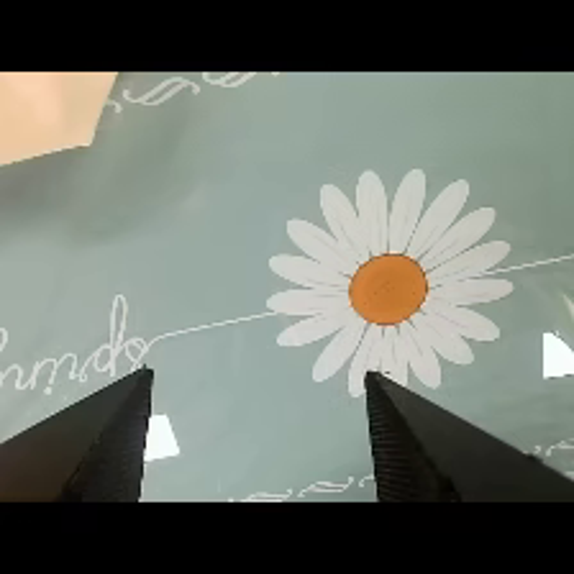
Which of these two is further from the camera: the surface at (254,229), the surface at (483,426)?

the surface at (483,426)

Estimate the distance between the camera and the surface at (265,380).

32.0 centimetres

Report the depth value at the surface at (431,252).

29.5 centimetres

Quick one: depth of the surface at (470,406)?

32.9 centimetres

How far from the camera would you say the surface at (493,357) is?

31.8 centimetres

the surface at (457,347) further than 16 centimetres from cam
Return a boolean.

true

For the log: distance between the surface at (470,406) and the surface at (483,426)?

1.6 centimetres

